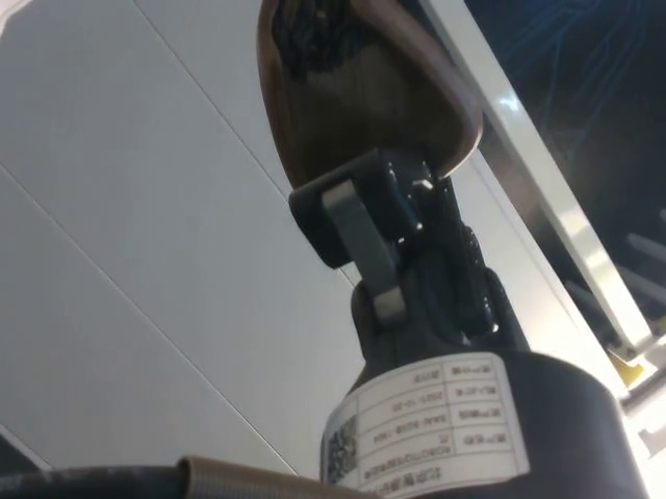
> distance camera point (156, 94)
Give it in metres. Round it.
approximately 1.27 m
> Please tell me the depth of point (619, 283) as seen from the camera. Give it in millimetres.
approximately 2054 mm
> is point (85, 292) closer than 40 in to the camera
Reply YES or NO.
NO
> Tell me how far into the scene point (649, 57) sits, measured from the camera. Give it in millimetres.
approximately 2356 mm
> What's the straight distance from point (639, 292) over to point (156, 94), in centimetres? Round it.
approximately 182 cm
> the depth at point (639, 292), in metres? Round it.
approximately 2.28 m
